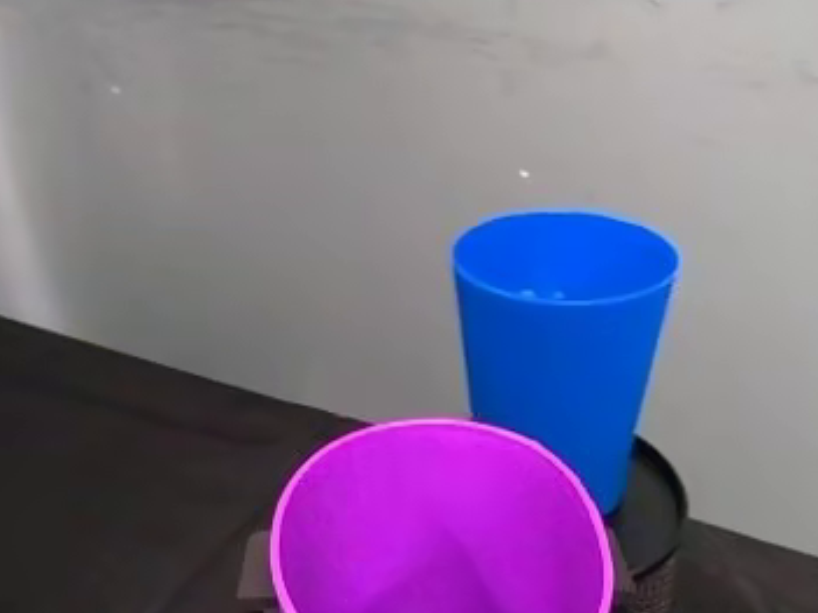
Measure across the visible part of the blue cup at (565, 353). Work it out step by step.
Real size ≈ 5.3 cm
Endpoints: (462, 328), (648, 374)
Size in pixels = √((648 - 462)² + (374 - 328)²) = 192 px
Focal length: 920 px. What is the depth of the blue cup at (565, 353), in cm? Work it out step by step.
Depth = focal length · real size / size in pixels = 920 · 5.3 / 192 = 25.4 cm
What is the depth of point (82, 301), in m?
1.036
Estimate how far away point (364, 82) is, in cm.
74.7
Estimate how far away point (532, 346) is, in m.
0.242
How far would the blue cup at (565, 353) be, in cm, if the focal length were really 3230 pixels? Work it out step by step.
Depth = focal length · real size / size in pixels = 3230 · 5.3 / 192 = 89.2 cm
